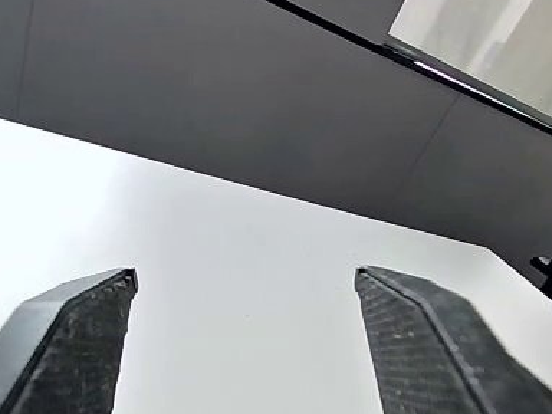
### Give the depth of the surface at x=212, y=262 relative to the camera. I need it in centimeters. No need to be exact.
37 centimeters

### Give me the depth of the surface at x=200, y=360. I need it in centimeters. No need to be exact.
26 centimeters

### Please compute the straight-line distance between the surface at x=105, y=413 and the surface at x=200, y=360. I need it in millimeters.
194 millimeters

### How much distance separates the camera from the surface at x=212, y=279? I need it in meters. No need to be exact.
0.35 meters

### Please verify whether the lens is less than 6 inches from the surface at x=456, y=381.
yes

